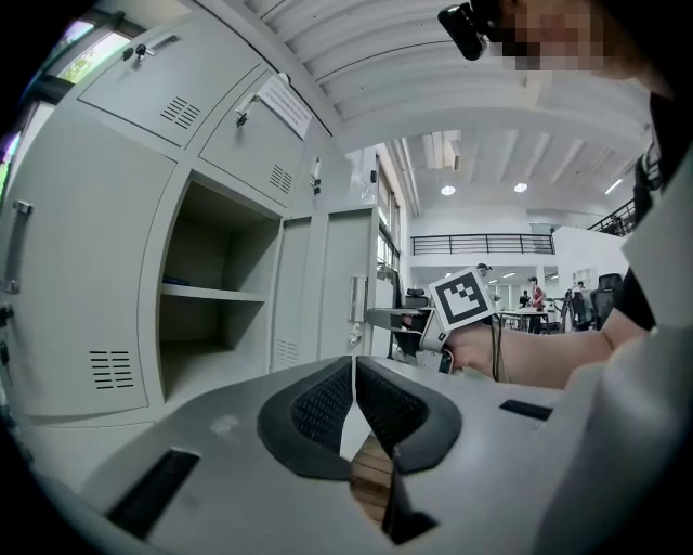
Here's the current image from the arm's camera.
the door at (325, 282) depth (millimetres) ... 348
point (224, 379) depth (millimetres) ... 287
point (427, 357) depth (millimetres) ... 205
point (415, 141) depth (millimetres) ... 3429
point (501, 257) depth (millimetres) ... 4584
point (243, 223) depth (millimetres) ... 482
